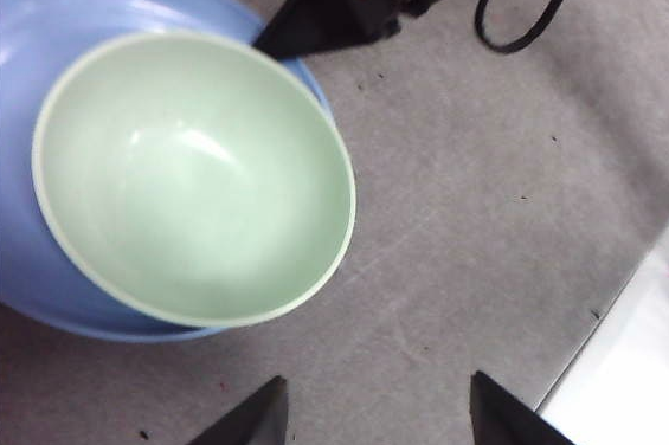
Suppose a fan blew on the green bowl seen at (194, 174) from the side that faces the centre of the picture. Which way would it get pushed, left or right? left
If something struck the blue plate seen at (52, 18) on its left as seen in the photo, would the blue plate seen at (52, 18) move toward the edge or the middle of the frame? the middle
